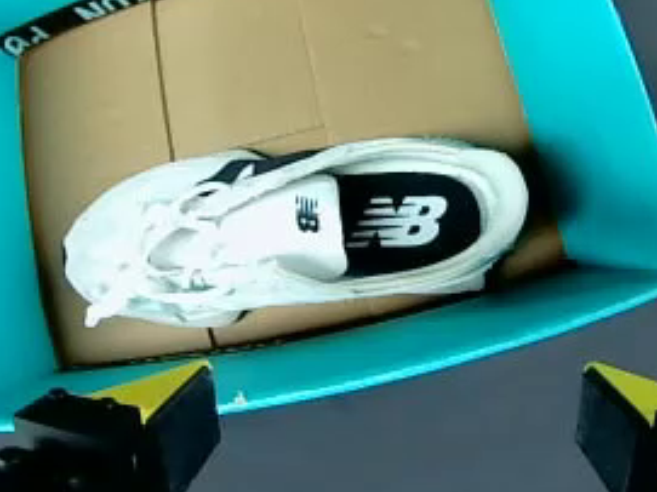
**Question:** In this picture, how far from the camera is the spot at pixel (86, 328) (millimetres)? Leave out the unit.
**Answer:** 360

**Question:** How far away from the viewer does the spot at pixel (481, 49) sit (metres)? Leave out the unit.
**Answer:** 0.332

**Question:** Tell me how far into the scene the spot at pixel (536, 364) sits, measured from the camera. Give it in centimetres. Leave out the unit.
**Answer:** 33.3

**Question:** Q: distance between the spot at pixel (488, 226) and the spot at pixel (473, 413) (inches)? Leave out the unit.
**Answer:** 6.4

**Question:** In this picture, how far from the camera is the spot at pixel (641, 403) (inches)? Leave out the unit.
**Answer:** 3.1

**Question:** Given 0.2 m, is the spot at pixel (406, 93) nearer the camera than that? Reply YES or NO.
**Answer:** NO

